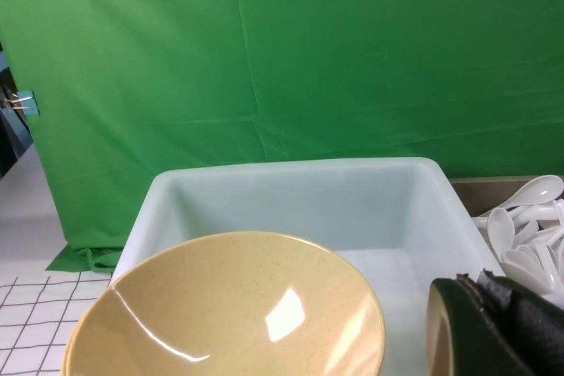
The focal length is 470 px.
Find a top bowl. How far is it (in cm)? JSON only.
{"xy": [245, 303], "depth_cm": 42.2}
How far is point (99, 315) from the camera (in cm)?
36.3
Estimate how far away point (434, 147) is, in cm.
72.0
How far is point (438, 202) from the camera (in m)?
0.589
